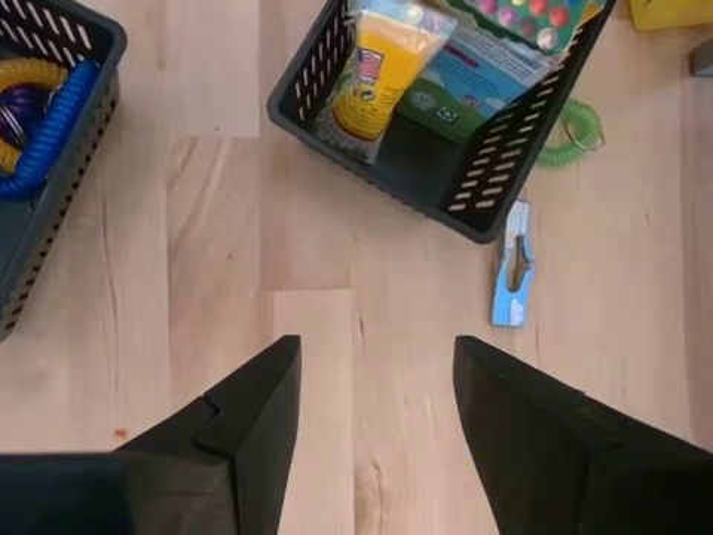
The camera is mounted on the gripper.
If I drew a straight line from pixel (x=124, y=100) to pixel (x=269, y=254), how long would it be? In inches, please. about 4.2 inches
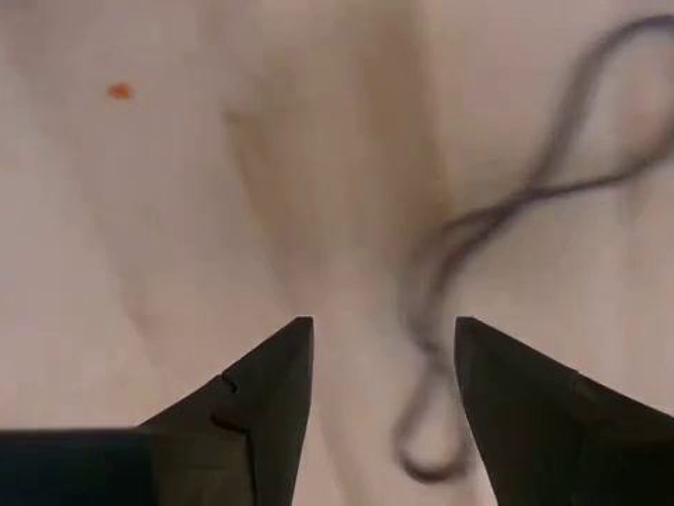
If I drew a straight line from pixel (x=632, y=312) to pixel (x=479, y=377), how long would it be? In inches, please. about 2.5 inches
